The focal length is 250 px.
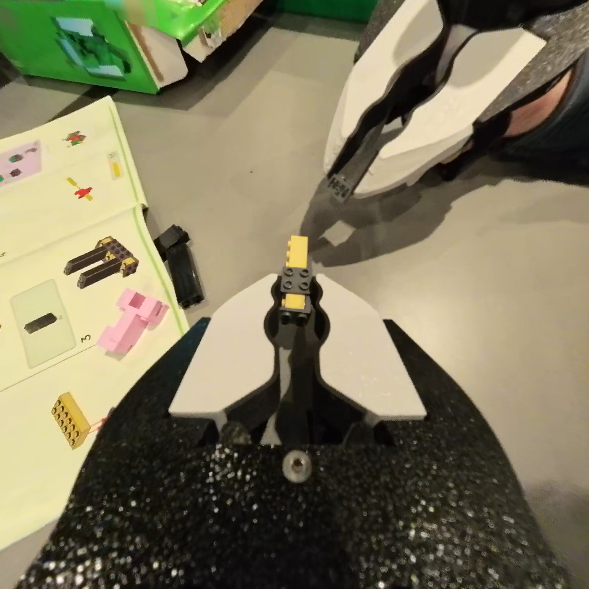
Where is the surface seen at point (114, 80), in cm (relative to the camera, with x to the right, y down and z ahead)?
(-21.7, -25.8, 29.8)

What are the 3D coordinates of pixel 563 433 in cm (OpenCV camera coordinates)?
(13.3, 6.8, 12.2)

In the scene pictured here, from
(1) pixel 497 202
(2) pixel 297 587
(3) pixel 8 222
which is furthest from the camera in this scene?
(3) pixel 8 222

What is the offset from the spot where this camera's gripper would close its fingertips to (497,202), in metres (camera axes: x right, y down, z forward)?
(0.150, -0.059, 0.039)

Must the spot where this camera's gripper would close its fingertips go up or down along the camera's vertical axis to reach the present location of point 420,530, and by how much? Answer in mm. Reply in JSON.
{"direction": "down", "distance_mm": 49}

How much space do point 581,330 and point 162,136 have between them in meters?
0.377

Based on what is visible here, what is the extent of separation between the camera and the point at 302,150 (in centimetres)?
23.0

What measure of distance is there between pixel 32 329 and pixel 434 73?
299 mm

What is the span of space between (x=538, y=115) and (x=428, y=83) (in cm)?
7.8

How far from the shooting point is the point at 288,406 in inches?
5.50

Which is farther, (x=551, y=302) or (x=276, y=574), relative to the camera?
(x=551, y=302)

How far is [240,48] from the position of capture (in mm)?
328

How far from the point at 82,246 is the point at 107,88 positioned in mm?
277

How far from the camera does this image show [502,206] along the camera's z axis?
7.12 inches

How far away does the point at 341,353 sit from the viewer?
8.0 centimetres

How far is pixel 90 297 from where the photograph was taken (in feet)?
0.571

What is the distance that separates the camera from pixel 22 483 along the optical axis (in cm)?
13.6

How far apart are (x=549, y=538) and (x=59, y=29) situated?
560 mm

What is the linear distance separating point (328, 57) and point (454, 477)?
1.322 ft

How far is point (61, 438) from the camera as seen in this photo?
0.472 feet

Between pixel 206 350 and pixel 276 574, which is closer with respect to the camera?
pixel 276 574

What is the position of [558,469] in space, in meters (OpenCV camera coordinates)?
(0.124, 0.082, 0.116)

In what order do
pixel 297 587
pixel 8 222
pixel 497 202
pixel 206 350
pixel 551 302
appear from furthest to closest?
pixel 8 222 → pixel 497 202 → pixel 551 302 → pixel 206 350 → pixel 297 587

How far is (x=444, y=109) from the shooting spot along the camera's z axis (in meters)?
0.112

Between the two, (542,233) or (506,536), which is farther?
(542,233)

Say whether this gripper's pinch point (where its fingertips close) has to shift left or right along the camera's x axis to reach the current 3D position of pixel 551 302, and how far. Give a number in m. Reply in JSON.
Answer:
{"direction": "right", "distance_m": 0.154}

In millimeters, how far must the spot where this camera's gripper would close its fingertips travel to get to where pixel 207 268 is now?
78
